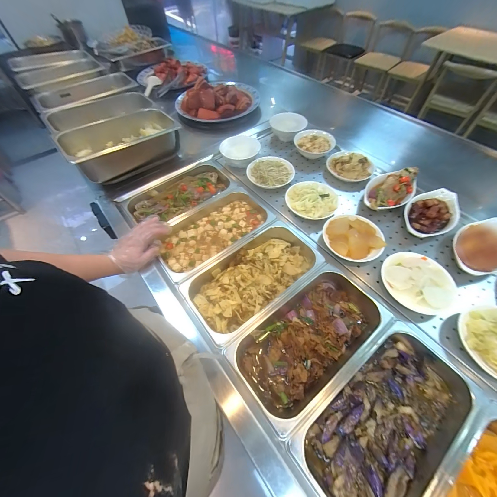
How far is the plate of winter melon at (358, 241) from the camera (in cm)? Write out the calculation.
Edges: (322, 237), (384, 238)
True span ≈ 15.4 cm
Span in pixels = √((384 − 322)² + (238 − 237)²) = 62 px
Focal length ≈ 230 px
Distance from the camera = focal length × true span / span in pixels = 230 × 15.4 / 62 = 57.1 cm
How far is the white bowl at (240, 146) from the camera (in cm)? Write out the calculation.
Edges: (219, 146), (260, 148)
True span ≈ 14.1 cm
Span in pixels = √((260 − 219)² + (148 − 146)²) = 41 px
Distance from the camera = focal length × true span / span in pixels = 230 × 14.1 / 41 = 79.1 cm
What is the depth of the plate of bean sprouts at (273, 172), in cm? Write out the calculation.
Edges: (246, 172), (295, 172)
True span ≈ 15.6 cm
Span in pixels = 295 − 246 = 49 px
Distance from the camera = focal length × true span / span in pixels = 230 × 15.6 / 49 = 73.2 cm
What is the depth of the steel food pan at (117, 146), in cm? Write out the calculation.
Edges: (65, 157), (179, 125)
True span ≈ 37.3 cm
Span in pixels = √((179 − 65)² + (157 − 125)²) = 118 px
Distance from the camera = focal length × true span / span in pixels = 230 × 37.3 / 118 = 72.7 cm
